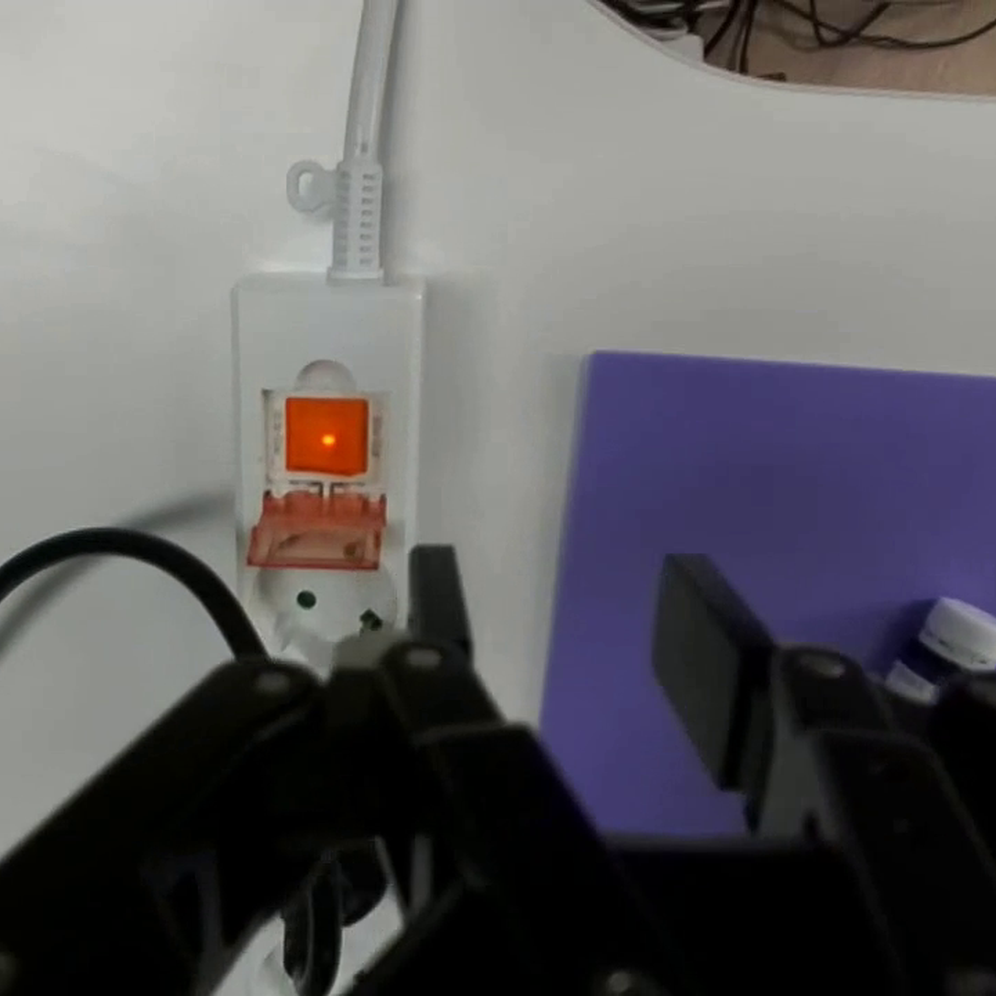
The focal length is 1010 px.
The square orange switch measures 2.2 centimeters across.
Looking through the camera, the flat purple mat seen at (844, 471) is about 30.2 centimeters away.
